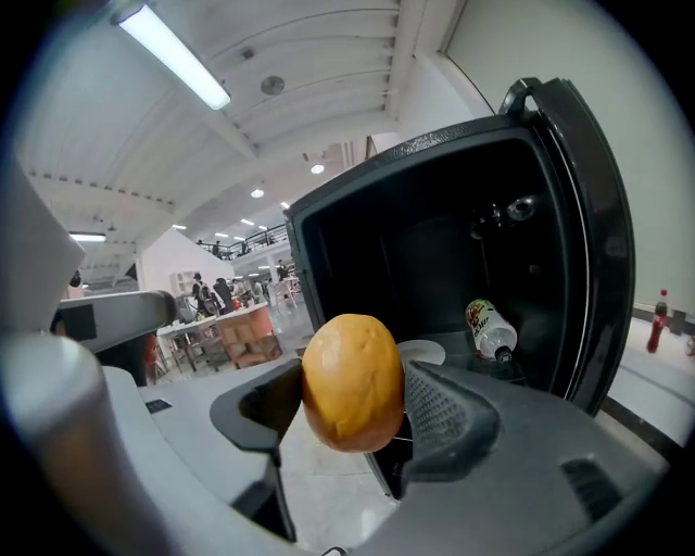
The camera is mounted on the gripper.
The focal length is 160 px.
Q: Compute the depth of the spot at (225,359) in camera coordinates. Report lengths in m.
A: 2.37 m.
Q: how far away is the spot at (267,159) from the camera in this shot
Report lengths in m.
A: 1.90 m.
Q: Which object has the greater depth, the spot at (317,326) or the spot at (285,155)?
A: The spot at (285,155).
Q: So how far is the spot at (267,159) from the spot at (317,326)? Report lengths in m.
A: 2.69 m.
Q: Measure the spot at (225,359) to the spot at (285,155), straight line. Report lengths in m.
A: 3.52 m.
